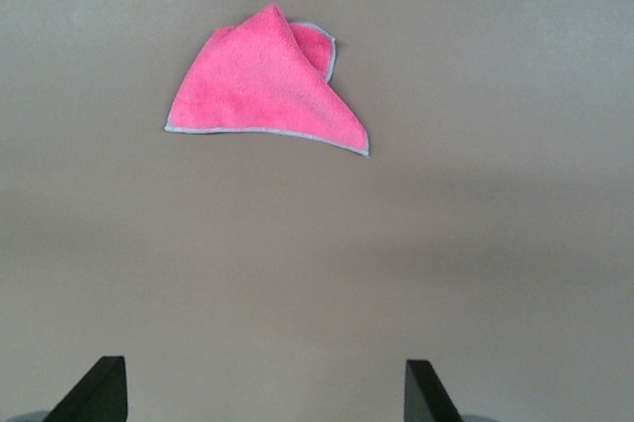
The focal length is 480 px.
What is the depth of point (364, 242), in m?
0.574
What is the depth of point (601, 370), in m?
0.627
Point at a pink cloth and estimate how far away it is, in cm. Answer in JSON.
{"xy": [258, 77], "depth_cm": 49.6}
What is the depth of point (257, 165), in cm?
54.7
